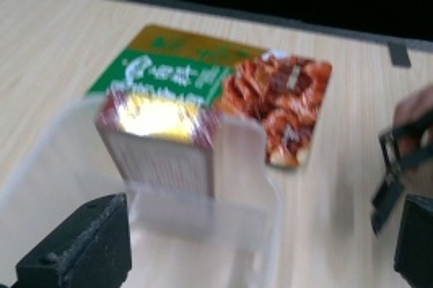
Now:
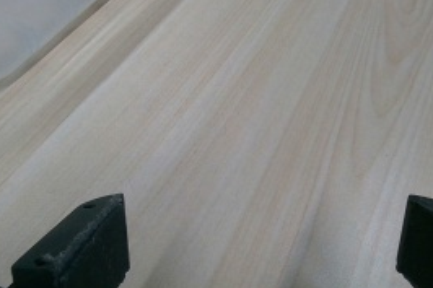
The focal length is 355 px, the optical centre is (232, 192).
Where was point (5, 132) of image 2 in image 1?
out of view
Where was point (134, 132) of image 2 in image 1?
out of view
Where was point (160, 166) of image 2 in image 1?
out of view
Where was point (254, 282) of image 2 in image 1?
out of view
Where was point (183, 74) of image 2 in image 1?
out of view
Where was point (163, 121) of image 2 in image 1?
out of view
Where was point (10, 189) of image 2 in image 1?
out of view
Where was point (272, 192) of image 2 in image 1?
out of view
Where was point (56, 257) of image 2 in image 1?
on the gripper
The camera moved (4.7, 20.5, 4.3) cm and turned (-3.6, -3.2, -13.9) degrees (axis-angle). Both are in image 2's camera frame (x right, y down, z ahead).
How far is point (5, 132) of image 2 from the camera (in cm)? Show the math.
Same point in image 1: out of view, so can't triangulate
Depth: about 13.7 cm
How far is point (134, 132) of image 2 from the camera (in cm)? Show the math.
Same point in image 1: out of view, so can't triangulate
Depth: about 14.6 cm
